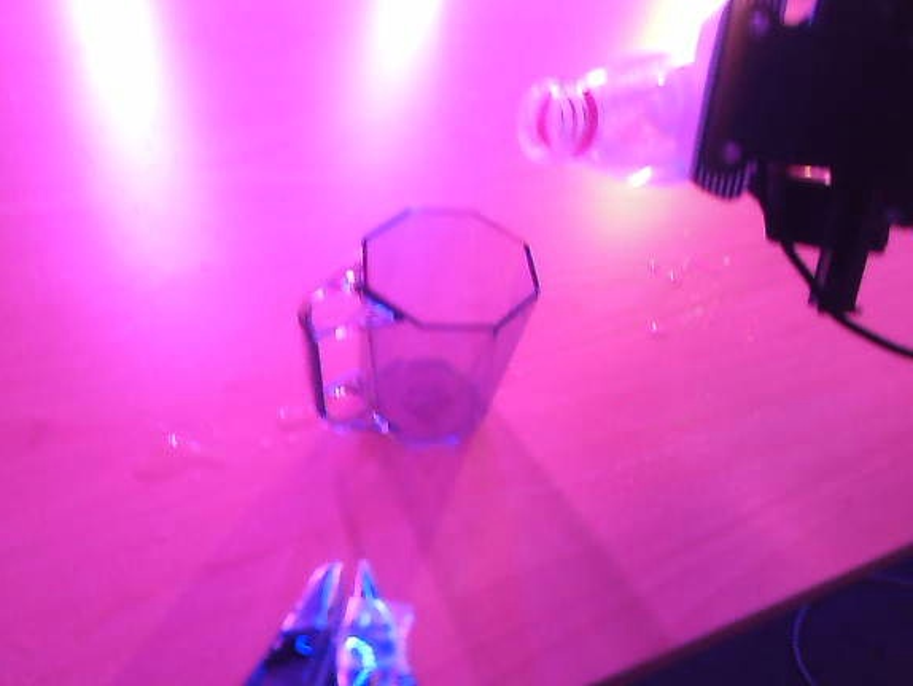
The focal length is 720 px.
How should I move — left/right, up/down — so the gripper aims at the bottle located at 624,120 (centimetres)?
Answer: Right: 9.3 centimeters, up: 0.1 centimeters.
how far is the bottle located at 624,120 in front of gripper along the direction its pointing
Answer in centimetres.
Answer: 23.8 centimeters.
